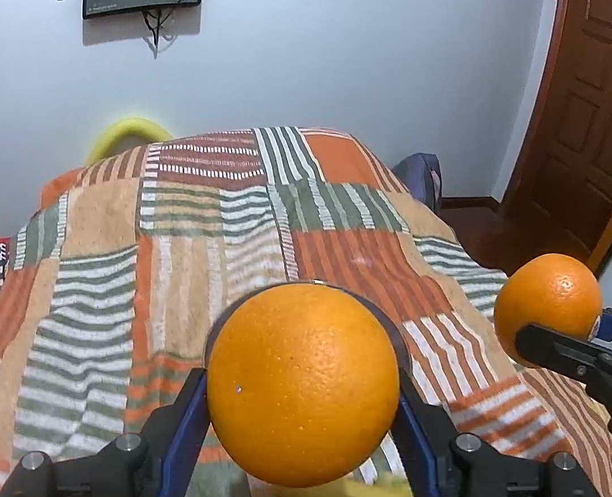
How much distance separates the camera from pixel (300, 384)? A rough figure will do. Pixel (300, 384) appears at a camera distance of 8cm.
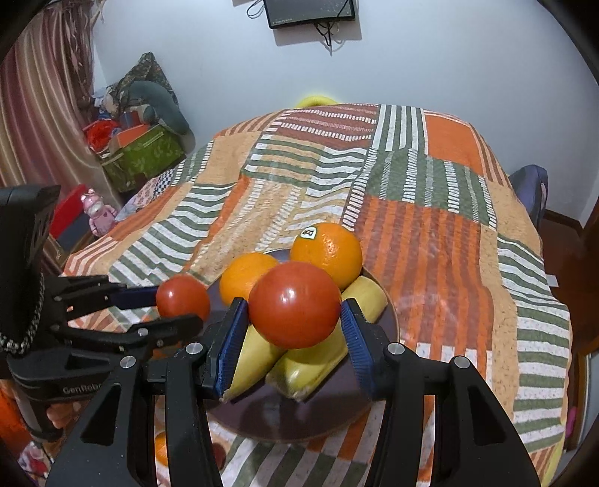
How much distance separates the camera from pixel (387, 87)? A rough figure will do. Pixel (387, 87) appears at a camera distance of 83cm.
